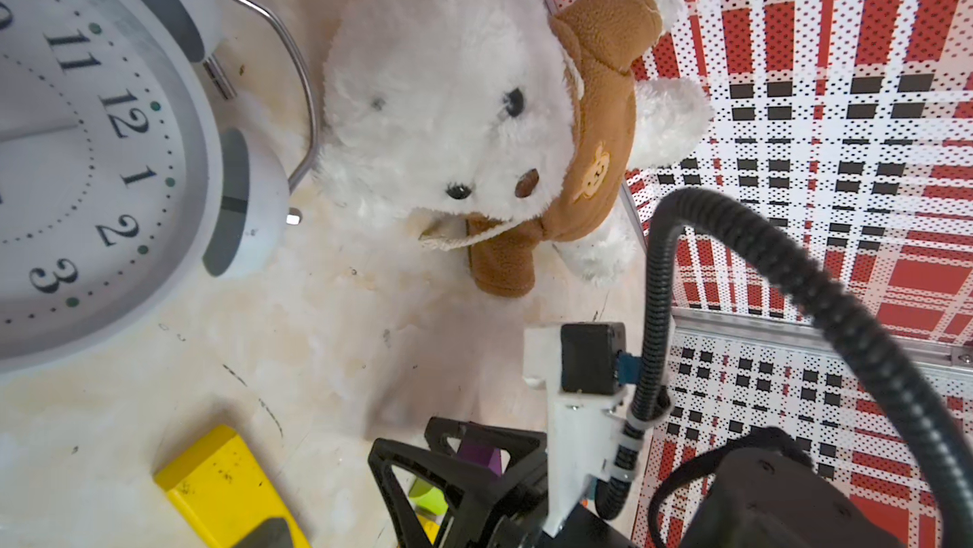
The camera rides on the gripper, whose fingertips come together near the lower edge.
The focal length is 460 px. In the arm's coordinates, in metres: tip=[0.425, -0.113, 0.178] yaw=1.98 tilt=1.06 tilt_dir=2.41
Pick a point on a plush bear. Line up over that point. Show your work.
Plush bear: at (490, 113)
Going straight down, the gripper lands at: (164, 401)
Gap right in the picture ≈ 0.090 m
Gap up in the picture ≈ 0.108 m
Picture right, in the arm's axes = (cos(yaw), sin(yaw)) = (cos(1.98), sin(1.98)) = (-0.398, 0.917)
Picture up, in the arm's axes = (-sin(yaw), cos(yaw)) = (-0.917, -0.398)
Move = gap right · picture right + gap up · picture up = 0.090 · (-0.398, 0.917) + 0.108 · (-0.917, -0.398) = (-0.135, 0.040) m
New position = tip + move = (0.425, -0.113) + (-0.135, 0.040) = (0.290, -0.073) m
Distance to move = √((-0.135)² + 0.040²) = 0.141 m
Already lined up (within 0.02 m)? 0.141 ≥ 0.02, so no
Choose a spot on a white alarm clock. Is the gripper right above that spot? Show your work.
White alarm clock: at (39, 150)
Going straight down, the gripper lands at: (164, 401)
Gap right in the picture ≈ -0.039 m
Gap up in the picture ≈ 0.080 m
Picture right, in the arm's axes = (cos(yaw), sin(yaw)) = (cos(1.98), sin(1.98)) = (-0.398, 0.917)
Picture up, in the arm's axes = (-sin(yaw), cos(yaw)) = (-0.917, -0.398)
Move = gap right · picture right + gap up · picture up = -0.039 · (-0.398, 0.917) + 0.080 · (-0.917, -0.398) = (-0.058, -0.068) m
New position = tip + move = (0.425, -0.113) + (-0.058, -0.068) = (0.367, -0.181) m
Distance to move = √((-0.058)² + (-0.068)²) = 0.089 m
Lined up (within 0.02 m)? 0.089 ≥ 0.02, so no
